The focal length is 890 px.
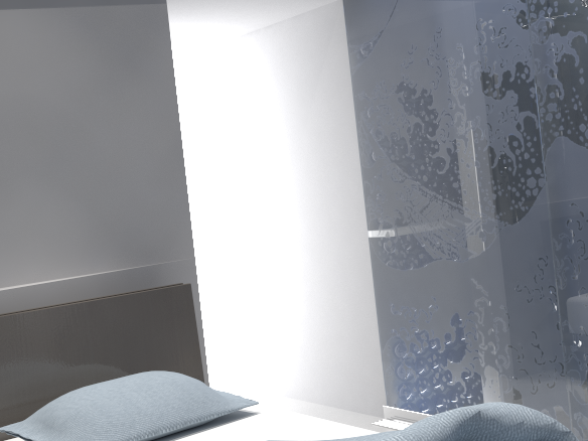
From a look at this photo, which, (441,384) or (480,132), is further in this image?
(441,384)

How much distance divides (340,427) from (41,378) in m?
1.06

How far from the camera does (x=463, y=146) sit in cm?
371

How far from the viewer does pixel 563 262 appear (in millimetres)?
3376

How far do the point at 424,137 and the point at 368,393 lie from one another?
1.32 meters

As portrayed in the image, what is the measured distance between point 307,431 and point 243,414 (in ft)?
1.12

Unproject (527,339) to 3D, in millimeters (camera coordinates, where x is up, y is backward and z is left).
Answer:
(-465, -3575, -905)

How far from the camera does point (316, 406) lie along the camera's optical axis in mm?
4670

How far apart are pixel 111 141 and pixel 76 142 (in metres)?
0.15

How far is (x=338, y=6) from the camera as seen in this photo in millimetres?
4243

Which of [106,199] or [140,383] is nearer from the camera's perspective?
[140,383]

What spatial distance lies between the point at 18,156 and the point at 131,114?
1.66 ft

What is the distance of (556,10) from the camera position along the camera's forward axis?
3275 millimetres

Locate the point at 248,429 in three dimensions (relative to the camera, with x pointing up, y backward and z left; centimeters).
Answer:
(-64, -274, 14)

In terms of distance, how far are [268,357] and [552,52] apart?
245 centimetres

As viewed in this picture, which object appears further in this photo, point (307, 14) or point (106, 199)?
point (307, 14)

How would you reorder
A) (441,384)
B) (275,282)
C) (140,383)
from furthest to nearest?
(275,282)
(441,384)
(140,383)

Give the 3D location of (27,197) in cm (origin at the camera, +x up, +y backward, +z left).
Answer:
(8, -324, 99)

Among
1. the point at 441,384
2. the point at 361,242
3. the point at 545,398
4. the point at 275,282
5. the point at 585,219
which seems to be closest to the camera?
the point at 585,219

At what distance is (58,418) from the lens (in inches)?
104

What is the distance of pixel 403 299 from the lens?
409cm

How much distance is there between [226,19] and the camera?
14.3 feet

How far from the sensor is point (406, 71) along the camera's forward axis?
154 inches
